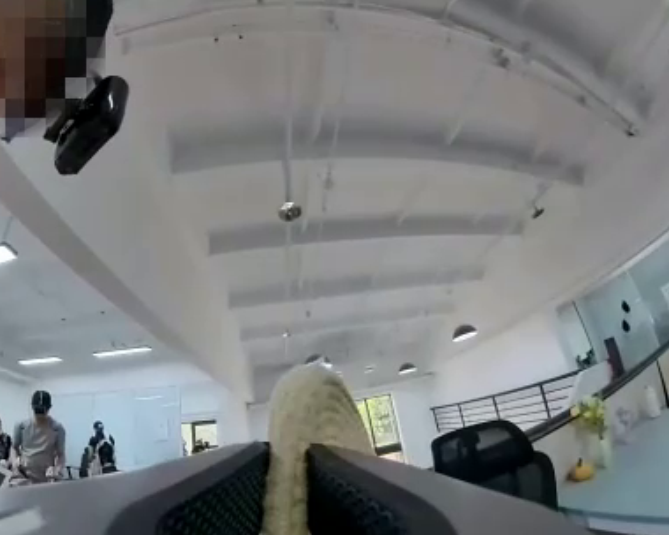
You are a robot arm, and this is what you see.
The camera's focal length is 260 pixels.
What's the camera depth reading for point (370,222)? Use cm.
~410cm
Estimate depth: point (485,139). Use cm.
~302cm
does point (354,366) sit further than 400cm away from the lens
Yes
